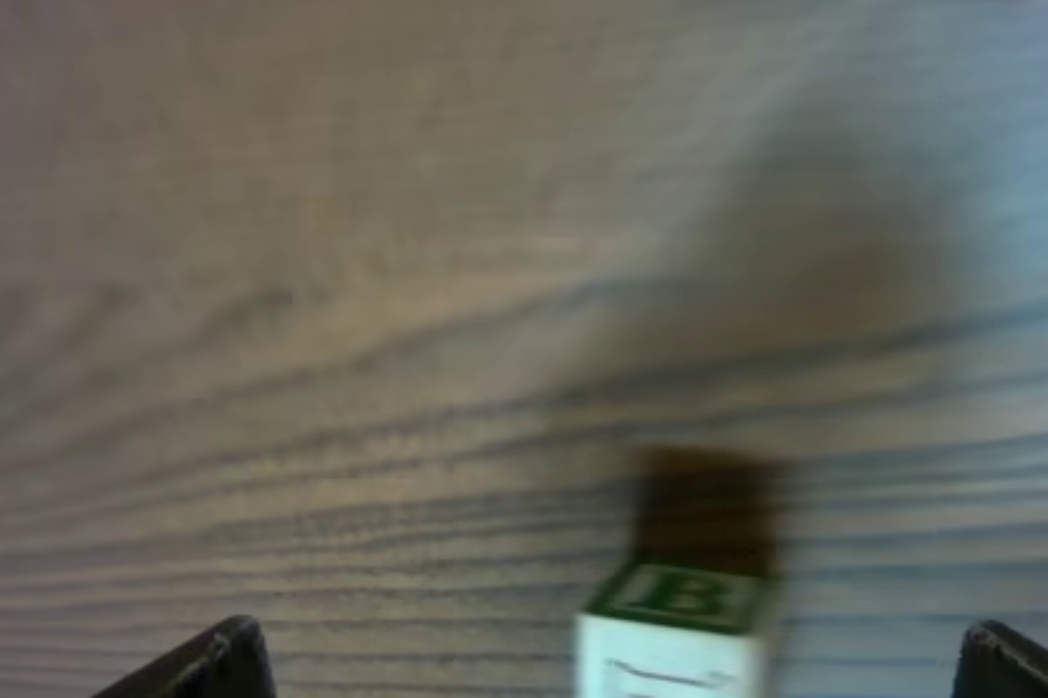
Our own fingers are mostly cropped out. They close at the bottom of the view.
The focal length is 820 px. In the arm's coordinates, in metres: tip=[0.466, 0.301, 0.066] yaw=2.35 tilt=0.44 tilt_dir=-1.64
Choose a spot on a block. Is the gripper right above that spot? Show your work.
Block: pixel (678, 621)
Where the gripper would land: (712, 509)
Gap right in the image ≈ 0.000 m
Gap up in the image ≈ -0.011 m
Image right, in the arm's axes = (cos(yaw), sin(yaw)) = (cos(2.35), sin(2.35)) = (-0.703, 0.711)
Image up, in the arm's axes = (-sin(yaw), cos(yaw)) = (-0.711, -0.703)
Move = gap right × image right + gap up × image up = 0.000 × (-0.703, 0.711) + (-0.011) × (-0.711, -0.703) = (0.008, 0.008) m
Target = tip + move = (0.466, 0.301) + (0.008, 0.008) = (0.474, 0.309) m
Distance to move = √(0.008² + 0.008²) = 0.011 m
Lined up (within 0.02 m)? 0.011 < 0.02, so yes
